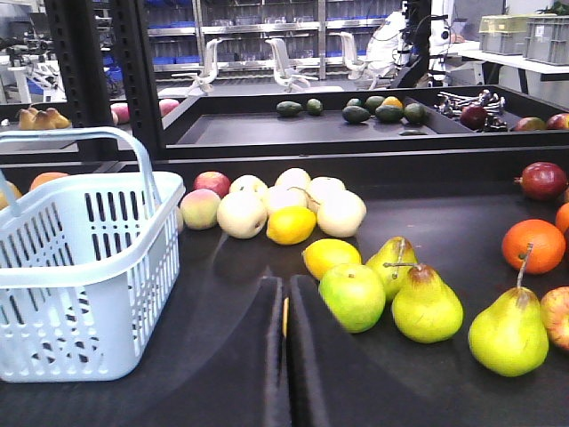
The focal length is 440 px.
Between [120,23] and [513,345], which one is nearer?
[513,345]

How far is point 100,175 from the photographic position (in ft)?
2.094

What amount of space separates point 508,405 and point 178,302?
0.400 meters

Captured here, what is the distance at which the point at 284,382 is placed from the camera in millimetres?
111

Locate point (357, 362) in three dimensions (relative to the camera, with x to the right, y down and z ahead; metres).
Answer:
(0.013, 0.029, 0.078)

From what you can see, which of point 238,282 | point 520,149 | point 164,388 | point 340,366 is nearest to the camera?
point 340,366

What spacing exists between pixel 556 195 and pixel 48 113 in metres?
1.506

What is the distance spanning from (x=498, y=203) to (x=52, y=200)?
0.771 metres

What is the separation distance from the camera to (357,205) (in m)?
0.726

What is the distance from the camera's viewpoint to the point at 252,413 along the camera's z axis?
6.0 cm

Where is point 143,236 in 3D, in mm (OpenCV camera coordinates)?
(-140, 37, 448)

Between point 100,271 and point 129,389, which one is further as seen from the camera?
point 129,389

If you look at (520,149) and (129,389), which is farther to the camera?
(520,149)

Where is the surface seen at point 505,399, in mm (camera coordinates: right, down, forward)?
(214, 192, 425)

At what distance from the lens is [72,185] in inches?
24.98

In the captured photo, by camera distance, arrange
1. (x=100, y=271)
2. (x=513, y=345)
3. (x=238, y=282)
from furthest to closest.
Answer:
(x=238, y=282) → (x=513, y=345) → (x=100, y=271)

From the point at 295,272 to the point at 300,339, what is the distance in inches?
22.56

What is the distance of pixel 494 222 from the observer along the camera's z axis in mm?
777

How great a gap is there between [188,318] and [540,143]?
88.5 cm

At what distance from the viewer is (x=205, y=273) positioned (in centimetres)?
66.4

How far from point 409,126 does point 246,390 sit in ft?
4.777

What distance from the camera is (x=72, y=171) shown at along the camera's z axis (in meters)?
0.994

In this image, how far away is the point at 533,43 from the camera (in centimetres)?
225.9
